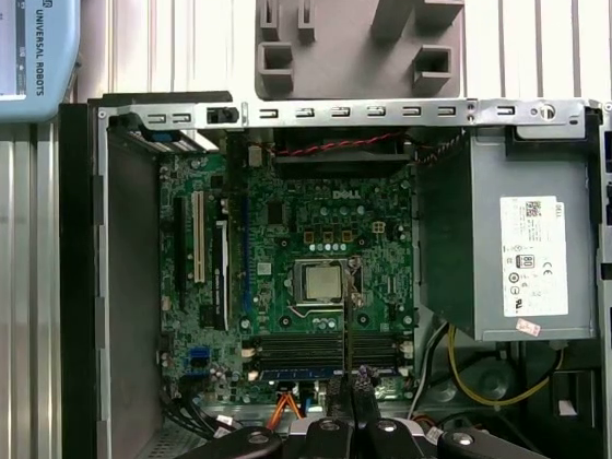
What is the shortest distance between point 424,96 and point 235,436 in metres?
0.396

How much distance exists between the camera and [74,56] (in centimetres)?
40.2

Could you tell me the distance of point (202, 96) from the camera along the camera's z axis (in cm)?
27.8

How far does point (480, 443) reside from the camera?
105 mm

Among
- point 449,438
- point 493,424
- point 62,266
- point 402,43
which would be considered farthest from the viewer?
point 402,43

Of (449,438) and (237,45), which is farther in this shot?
(237,45)

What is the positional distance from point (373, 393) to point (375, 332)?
28.1cm

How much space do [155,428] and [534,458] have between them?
390mm

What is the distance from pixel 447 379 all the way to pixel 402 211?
6.79 inches

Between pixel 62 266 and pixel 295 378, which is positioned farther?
pixel 295 378

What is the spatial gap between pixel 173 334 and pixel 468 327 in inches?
10.75

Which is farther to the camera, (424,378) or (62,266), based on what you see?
(424,378)

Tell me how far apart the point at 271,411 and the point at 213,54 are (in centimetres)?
35.9

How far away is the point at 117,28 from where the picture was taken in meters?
0.440

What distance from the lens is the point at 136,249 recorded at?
37.7 centimetres

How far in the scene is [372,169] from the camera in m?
0.357

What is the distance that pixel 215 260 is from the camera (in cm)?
35.4

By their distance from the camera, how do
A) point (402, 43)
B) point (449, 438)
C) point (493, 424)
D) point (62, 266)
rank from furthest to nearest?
point (402, 43) > point (493, 424) > point (62, 266) > point (449, 438)

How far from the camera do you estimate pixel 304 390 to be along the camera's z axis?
40.4 cm

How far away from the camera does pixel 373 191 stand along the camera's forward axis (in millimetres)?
421

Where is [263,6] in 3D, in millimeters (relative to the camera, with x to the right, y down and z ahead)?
(-41, -218, 418)

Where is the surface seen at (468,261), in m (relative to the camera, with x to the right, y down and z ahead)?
(0.110, 0.022, 0.289)

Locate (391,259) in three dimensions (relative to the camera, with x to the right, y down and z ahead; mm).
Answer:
(84, 29, 421)
